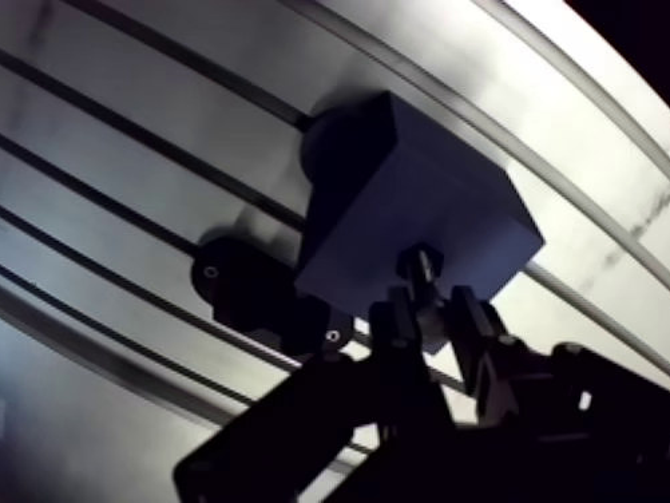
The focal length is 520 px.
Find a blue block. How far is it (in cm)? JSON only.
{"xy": [409, 190], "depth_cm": 18.5}
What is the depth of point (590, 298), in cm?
29.6
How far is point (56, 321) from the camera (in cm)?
32.9
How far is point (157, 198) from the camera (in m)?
0.271
